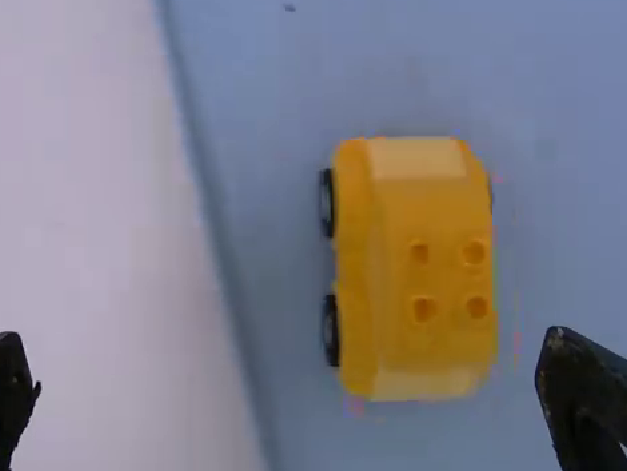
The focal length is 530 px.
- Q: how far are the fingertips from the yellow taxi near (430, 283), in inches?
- approximately 3.2 inches
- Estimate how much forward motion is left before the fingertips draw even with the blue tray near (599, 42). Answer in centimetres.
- approximately 16.5 centimetres
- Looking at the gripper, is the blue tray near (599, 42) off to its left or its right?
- right
